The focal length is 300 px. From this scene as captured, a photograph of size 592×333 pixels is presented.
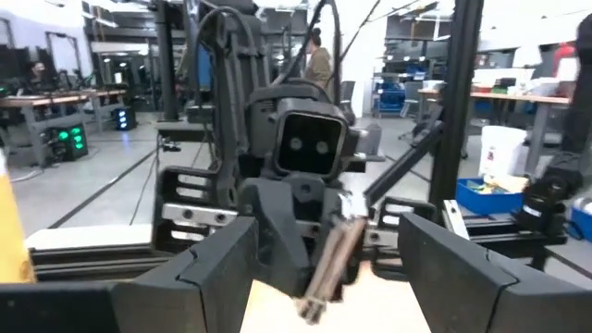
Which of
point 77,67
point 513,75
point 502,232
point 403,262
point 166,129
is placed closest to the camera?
point 403,262

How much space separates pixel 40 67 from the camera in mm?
4086

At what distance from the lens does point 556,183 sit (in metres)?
0.525

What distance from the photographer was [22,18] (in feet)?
13.470

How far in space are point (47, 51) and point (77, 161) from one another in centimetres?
171.7

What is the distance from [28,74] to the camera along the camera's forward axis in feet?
12.847

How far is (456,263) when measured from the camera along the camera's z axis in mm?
71

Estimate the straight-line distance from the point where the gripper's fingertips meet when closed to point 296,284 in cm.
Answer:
3.5

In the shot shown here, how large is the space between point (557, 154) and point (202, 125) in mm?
930

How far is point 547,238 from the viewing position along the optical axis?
559 millimetres

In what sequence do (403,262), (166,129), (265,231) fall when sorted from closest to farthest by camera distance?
(403,262) < (265,231) < (166,129)

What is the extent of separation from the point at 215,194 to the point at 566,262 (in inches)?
100.05

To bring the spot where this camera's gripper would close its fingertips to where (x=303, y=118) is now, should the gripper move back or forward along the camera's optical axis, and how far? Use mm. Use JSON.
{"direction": "forward", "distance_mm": 88}

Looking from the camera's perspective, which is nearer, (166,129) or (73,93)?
(166,129)

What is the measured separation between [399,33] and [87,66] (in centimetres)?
516.4

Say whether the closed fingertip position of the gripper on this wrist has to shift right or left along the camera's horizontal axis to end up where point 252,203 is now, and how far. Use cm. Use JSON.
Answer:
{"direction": "left", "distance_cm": 3.6}

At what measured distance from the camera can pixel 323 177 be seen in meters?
0.213

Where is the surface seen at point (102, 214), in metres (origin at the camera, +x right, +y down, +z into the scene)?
(-1.638, 0.373, 2.481)

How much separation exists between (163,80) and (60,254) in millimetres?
729

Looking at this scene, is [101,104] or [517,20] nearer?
[517,20]

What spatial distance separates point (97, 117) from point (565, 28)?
6629 mm

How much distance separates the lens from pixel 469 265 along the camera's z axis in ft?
0.220

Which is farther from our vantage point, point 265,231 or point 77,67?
point 77,67

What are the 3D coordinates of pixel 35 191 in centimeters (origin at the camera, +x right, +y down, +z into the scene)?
(-261.8, 22.3, 295.3)

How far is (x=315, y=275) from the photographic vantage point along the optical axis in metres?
0.125

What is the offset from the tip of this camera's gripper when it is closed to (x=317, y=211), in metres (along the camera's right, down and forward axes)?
(0.002, 0.008, 0.084)

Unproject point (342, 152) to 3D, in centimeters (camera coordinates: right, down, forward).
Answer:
(3.1, -1.2, 20.8)
